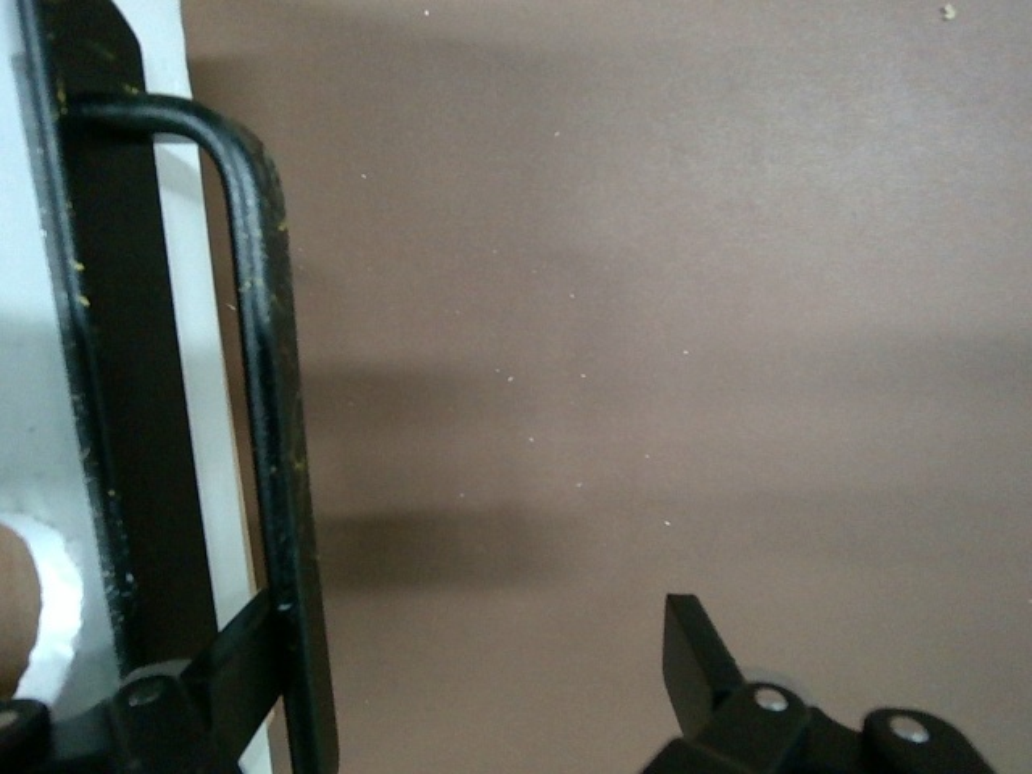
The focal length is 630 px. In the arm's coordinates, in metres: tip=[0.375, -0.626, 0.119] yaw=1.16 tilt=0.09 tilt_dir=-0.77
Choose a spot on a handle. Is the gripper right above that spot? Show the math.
Handle: at (260, 403)
Spot straight below the gripper: (507, 480)
Gap right in the picture: about -0.040 m
Gap up in the picture: about 0.067 m
Picture right, in the arm's axes = (cos(yaw), sin(yaw)) = (cos(1.16), sin(1.16)) = (0.399, 0.917)
Picture up, in the arm's axes = (-sin(yaw), cos(yaw)) = (-0.917, 0.399)
Move = gap right * picture right + gap up * picture up = -0.040 * (0.399, 0.917) + 0.067 * (-0.917, 0.399) = (-0.077, -0.010) m
Goal = tip + move = (0.375, -0.626) + (-0.077, -0.010) = (0.298, -0.636) m
Length of the move = sqrt((-0.077)^2 + (-0.010)^2) = 0.078 m
Lined up (within 0.02 m)? 0.078 >= 0.02, so no
